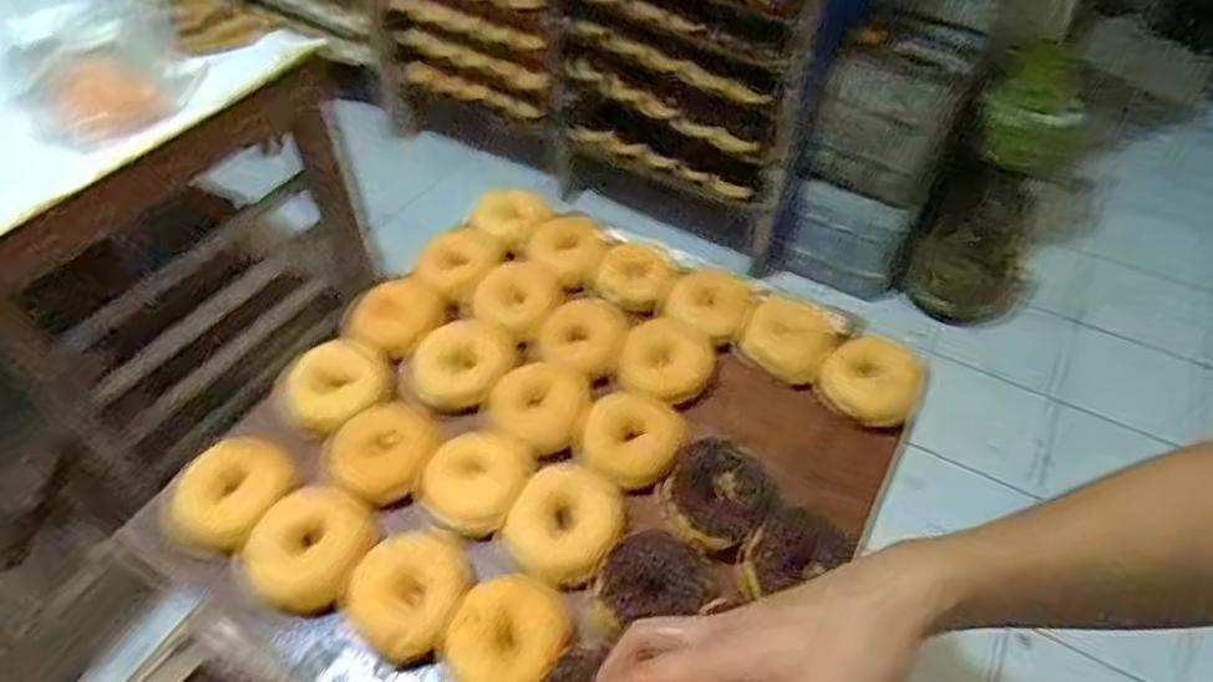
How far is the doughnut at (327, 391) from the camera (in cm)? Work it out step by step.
Edge pixels: (287, 416), (384, 356)
Actual span ≈ 11.0 cm
Span in the image = √((384 − 287)² + (416 − 356)²) = 114 px
Focal length ≈ 740 px
Distance = focal length × actual span / span in the image = 740 × 11.0 / 114 = 71.4 cm
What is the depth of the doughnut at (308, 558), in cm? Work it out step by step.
Edge pixels: (343, 492), (267, 605)
Actual span ≈ 11.5 cm
Span in the image = √((343 − 267)² + (605 − 492)²) = 136 px
Distance = focal length × actual span / span in the image = 740 × 11.5 / 136 = 62.6 cm
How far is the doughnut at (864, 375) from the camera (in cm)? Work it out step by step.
Edge pixels: (825, 358), (919, 401)
Actual span ≈ 10.0 cm
Span in the image = √((919 − 825)² + (401 − 358)²) = 103 px
Distance = focal length × actual span / span in the image = 740 × 10.0 / 103 = 71.8 cm
